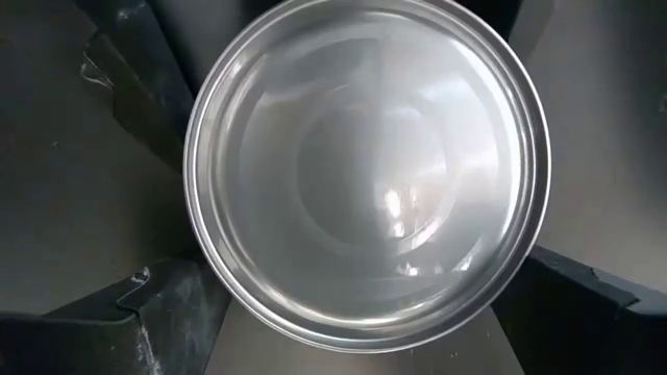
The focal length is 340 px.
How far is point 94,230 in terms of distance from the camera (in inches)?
4.08

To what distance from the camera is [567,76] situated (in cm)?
11.8

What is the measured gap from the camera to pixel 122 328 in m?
0.054

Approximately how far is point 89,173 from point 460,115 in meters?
0.107

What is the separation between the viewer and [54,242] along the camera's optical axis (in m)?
0.103

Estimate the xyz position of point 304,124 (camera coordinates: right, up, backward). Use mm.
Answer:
(-6, 14, -77)

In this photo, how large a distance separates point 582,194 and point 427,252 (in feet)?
0.265

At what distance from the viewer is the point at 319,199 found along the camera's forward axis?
7.8 cm

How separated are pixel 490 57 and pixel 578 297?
0.177 feet

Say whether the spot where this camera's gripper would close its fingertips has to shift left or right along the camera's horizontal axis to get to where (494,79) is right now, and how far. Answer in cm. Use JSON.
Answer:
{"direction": "right", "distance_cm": 2.6}

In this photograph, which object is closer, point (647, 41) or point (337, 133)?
point (337, 133)

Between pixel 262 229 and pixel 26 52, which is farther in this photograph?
pixel 26 52

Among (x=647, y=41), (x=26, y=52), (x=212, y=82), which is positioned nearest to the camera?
(x=212, y=82)

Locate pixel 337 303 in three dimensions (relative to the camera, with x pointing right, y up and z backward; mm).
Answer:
(1, -27, -80)

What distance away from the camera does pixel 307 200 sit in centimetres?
7.8

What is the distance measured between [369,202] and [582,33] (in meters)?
0.105

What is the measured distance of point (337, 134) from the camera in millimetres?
77

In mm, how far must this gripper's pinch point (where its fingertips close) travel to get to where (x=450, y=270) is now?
34

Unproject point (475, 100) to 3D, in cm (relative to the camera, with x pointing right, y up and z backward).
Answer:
(3.3, 2.0, -7.8)

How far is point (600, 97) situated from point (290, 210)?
4.71 inches

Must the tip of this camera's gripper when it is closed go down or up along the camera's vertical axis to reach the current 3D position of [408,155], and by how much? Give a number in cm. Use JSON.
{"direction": "up", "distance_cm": 2.6}

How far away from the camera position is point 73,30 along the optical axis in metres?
0.100

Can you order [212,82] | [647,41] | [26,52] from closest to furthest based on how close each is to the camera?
[212,82]
[26,52]
[647,41]

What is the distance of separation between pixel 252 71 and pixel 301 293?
0.170ft

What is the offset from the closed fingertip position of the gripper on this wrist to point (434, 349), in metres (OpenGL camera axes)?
(0.024, -0.038, -0.009)

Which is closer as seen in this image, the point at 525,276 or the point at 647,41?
the point at 525,276

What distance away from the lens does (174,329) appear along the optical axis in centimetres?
6.9
